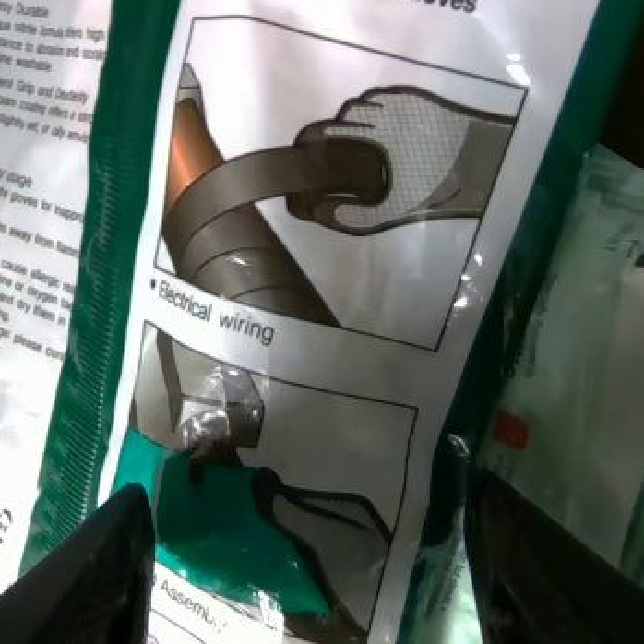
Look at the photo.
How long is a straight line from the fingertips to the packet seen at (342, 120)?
It's 62 millimeters.
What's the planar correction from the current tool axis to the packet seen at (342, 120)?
It's 6 millimeters to the right and 61 millimeters up.
